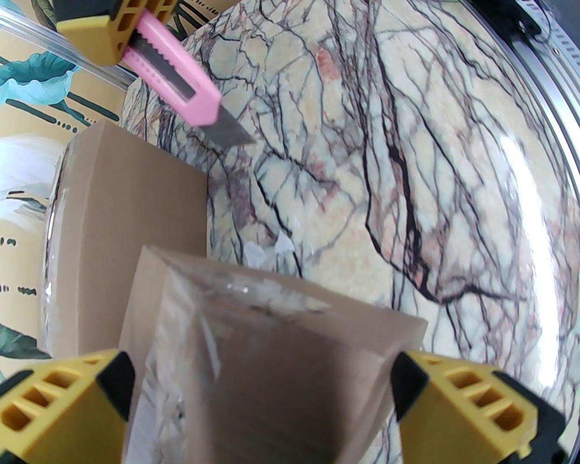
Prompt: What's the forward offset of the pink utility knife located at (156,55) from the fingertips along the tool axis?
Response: Approx. 0.09 metres

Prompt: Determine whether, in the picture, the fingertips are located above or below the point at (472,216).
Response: Below

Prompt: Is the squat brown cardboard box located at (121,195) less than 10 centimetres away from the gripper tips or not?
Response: No

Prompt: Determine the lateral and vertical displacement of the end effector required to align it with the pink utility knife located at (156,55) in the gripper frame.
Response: Left 0.04 metres, then up 0.10 metres

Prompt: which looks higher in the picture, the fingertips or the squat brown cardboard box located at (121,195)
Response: The squat brown cardboard box located at (121,195)

